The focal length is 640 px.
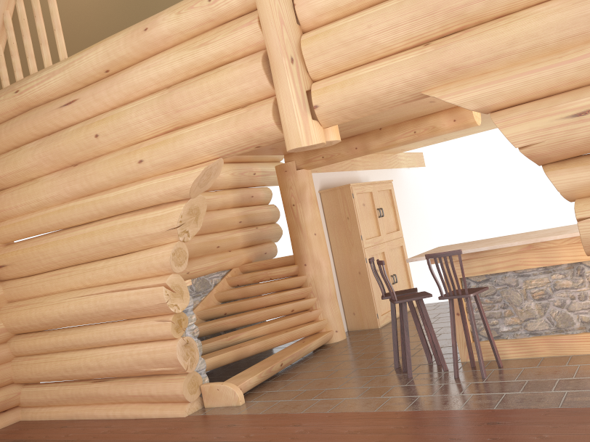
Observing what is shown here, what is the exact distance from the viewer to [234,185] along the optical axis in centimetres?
1090

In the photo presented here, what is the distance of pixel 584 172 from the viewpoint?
5.07 m

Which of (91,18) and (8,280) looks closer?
(8,280)

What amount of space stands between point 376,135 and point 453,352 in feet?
12.4

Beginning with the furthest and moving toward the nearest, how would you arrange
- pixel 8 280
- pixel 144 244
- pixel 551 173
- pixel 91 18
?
1. pixel 91 18
2. pixel 8 280
3. pixel 144 244
4. pixel 551 173

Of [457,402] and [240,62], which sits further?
[240,62]

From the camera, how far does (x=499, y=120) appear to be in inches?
207

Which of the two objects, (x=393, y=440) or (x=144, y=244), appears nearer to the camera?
(x=393, y=440)

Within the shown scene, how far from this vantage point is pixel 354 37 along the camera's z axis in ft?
19.1

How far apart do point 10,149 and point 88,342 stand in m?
2.90

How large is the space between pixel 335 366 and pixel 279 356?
2.72 feet

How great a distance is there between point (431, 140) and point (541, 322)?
21.2ft

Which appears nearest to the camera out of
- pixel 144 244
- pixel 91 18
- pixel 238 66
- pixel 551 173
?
pixel 551 173

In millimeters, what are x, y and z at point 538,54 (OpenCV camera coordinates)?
(1897, -1305, 5157)

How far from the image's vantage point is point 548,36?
16.6 ft

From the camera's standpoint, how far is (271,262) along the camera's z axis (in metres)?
10.5

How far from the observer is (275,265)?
34.5 ft

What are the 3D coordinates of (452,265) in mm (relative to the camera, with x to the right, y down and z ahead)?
(1576, 446, 6532)

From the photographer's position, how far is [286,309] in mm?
9820

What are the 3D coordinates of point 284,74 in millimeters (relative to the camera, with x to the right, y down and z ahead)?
(-102, -1386, 6129)

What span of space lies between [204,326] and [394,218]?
4.49 meters

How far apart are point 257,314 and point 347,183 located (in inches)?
136

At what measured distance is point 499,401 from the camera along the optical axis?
5693 millimetres
